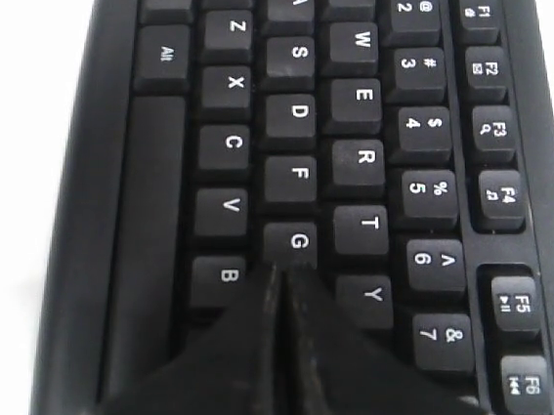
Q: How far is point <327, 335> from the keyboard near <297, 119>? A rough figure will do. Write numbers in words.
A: seven centimetres
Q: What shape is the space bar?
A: It is a long, narrow rectangle.
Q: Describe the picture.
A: A black keyboard with white lettering lies sideways on a white surface, with a dark, blurry gripper reaching in from the bottom.
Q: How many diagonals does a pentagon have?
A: A pentagon has five diagonals.
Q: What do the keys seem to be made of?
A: Black plastic.
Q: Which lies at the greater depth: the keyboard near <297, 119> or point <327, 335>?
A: the keyboard near <297, 119>
